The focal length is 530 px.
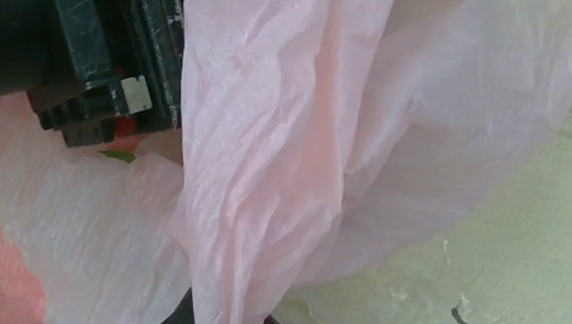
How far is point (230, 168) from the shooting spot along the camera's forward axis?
4.18 inches

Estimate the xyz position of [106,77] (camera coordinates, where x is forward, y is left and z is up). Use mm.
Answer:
(137, 47, 22)

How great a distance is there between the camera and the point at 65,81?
5.69 inches

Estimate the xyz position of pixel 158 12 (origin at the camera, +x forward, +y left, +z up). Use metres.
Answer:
(0.134, 0.033, 0.038)

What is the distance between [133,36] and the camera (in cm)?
14.1

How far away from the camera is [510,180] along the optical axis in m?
0.266

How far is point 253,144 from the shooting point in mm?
109

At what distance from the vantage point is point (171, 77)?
13.6 cm

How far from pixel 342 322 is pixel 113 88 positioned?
169 mm

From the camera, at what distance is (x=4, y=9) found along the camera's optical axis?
0.439 feet

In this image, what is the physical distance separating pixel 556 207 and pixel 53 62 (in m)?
0.229

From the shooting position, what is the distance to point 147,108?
0.143 metres

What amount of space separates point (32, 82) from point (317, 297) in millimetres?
166

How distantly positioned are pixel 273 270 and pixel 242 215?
0.013 m

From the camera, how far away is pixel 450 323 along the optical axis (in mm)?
252

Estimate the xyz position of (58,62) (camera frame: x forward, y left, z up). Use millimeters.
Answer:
(145, 64, 28)
